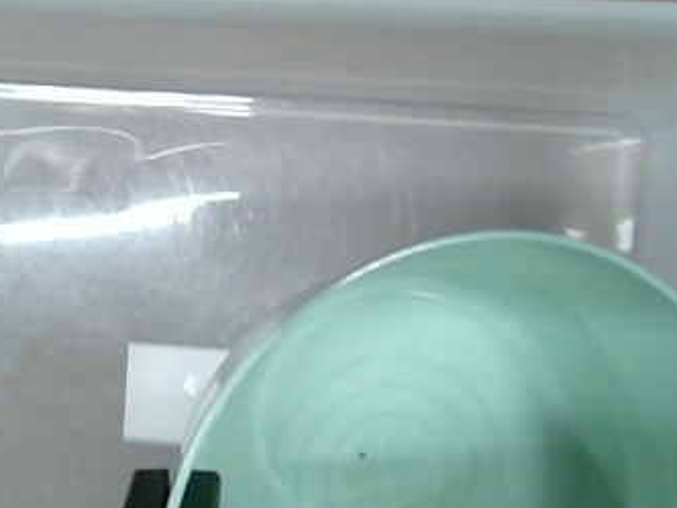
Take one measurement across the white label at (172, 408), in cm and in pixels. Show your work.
Physical size ~ 3.7 cm
Edges: (170, 446), (177, 347)
Size in the image = sqrt((177 - 170)**2 + (446 - 347)**2) = 99 px
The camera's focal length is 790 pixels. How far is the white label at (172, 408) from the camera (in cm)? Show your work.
Distance = focal length * physical size / size in the image = 790 * 3.7 / 99 = 29.5 cm
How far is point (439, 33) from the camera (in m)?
0.193
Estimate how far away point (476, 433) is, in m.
0.185
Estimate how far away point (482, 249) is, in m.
0.158
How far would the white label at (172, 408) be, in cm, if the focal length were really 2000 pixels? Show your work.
Distance = focal length * physical size / size in the image = 2000 * 3.7 / 99 = 74.7 cm
